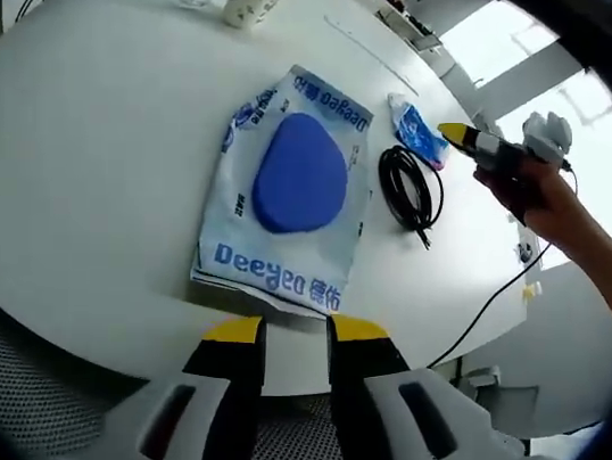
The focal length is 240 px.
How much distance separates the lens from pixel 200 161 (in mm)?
142

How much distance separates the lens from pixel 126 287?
0.328 ft

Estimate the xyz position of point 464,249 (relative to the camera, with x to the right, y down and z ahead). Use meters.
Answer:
(0.283, 0.041, 0.361)

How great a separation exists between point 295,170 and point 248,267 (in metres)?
0.084

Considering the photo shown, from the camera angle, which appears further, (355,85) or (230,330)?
(355,85)

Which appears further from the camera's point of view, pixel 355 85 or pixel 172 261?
pixel 355 85

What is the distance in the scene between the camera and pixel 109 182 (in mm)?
104

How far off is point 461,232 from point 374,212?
255mm

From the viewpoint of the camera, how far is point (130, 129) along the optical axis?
117mm

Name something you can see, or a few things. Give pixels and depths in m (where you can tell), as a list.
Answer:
- coiled black cable [410, 186]
- round white table [74, 169]
- small blue wipes pack [418, 130]: 0.340 m

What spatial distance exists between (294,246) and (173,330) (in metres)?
0.095

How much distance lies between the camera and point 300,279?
0.143 meters

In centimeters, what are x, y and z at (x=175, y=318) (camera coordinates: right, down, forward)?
(-7.1, 5.0, 11.2)

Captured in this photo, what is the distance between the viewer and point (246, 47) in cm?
19.6

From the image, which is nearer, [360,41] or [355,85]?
[355,85]

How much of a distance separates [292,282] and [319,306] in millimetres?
25

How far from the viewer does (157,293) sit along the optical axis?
0.110 m

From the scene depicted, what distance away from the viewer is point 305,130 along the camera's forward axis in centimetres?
19.0
